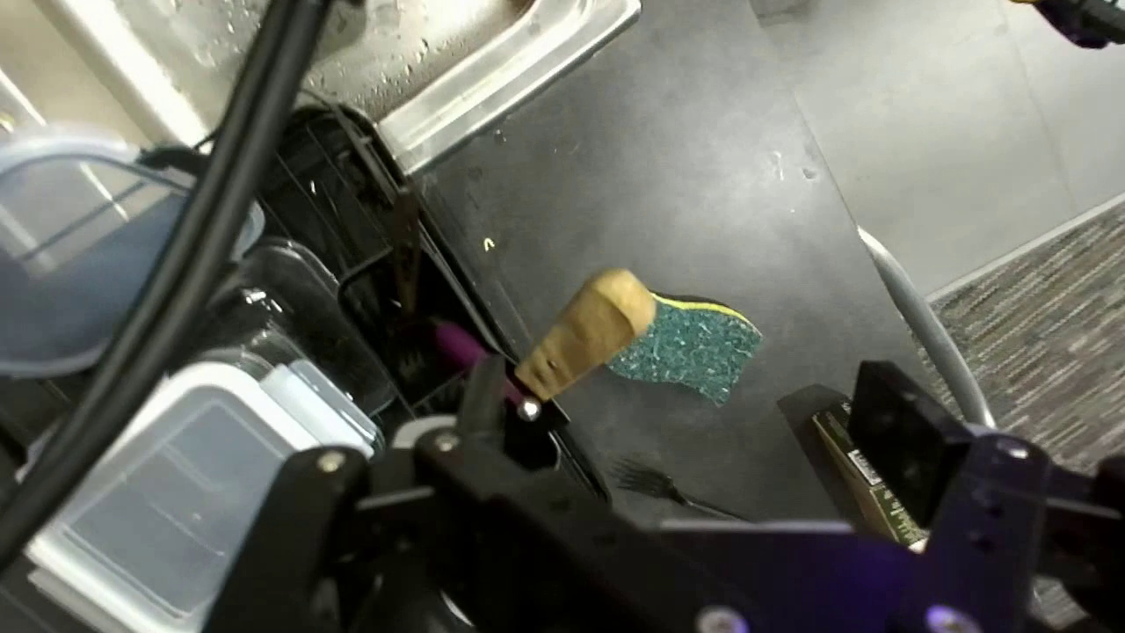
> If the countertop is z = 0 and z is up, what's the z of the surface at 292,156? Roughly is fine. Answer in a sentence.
It's 4 cm up.
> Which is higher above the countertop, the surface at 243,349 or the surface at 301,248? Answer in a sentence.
The surface at 243,349 is higher.
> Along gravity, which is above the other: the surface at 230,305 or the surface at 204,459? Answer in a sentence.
The surface at 204,459 is higher.
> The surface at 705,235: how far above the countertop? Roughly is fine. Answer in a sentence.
It's 0 cm up.
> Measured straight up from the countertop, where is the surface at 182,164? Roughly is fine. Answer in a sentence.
Its height is 13 cm.
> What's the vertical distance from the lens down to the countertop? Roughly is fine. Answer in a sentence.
The camera is at 47 cm.
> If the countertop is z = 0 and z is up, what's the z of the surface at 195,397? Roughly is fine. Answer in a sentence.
It's 18 cm up.
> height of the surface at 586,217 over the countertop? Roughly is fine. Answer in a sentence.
Its height is 0 cm.
